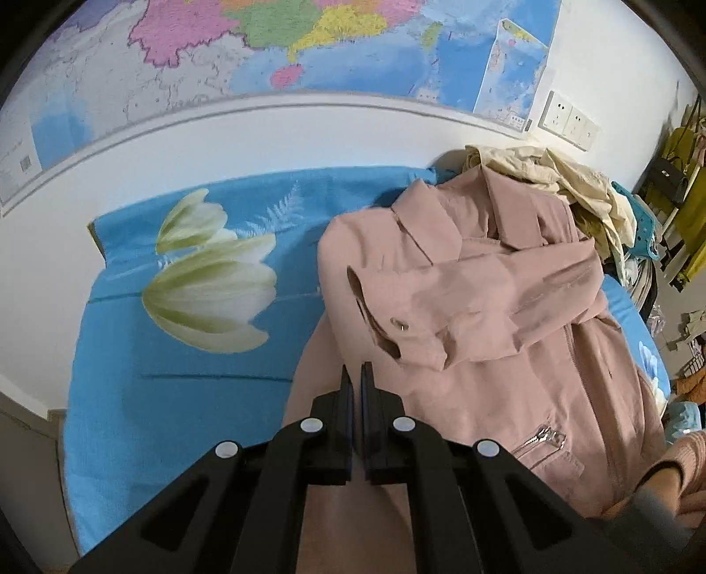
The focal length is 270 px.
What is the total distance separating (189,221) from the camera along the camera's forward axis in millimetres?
291

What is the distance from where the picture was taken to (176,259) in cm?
25.7

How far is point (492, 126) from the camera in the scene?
1.094 feet

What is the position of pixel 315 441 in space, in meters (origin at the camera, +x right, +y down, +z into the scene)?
(-0.011, 0.041, 0.073)

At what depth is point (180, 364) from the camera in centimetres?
19.1

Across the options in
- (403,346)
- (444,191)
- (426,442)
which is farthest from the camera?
(444,191)

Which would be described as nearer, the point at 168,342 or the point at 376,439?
the point at 376,439

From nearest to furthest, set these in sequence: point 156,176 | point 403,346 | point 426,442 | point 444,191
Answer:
1. point 426,442
2. point 403,346
3. point 156,176
4. point 444,191

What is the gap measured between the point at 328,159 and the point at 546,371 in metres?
0.364

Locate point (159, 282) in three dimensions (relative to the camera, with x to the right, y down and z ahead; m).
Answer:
(-0.204, -0.022, 0.234)

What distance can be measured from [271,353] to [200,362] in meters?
0.062

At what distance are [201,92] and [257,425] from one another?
0.340 meters

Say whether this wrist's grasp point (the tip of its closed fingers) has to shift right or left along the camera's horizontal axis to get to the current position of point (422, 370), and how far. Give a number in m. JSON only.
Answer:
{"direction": "right", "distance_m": 0.052}

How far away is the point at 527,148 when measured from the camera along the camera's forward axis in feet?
1.164

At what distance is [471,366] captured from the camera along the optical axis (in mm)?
215

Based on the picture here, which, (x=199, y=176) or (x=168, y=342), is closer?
(x=168, y=342)

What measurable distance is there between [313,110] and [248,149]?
93mm

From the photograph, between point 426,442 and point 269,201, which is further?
point 269,201

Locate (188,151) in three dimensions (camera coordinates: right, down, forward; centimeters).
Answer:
(-20.1, -18.6, 24.9)

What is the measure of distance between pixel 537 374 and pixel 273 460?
262 mm

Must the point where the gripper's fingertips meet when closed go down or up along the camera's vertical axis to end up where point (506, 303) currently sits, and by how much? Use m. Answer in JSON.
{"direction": "up", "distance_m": 0.035}

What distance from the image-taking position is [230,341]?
0.210 meters

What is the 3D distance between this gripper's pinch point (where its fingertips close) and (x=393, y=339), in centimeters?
6.9

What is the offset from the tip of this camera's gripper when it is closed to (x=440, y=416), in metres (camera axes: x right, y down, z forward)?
(0.064, 0.047, 0.049)

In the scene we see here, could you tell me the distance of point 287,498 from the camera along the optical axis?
0.048 meters

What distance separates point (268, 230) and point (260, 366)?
16.9 cm

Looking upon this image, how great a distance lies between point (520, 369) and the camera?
0.220 m
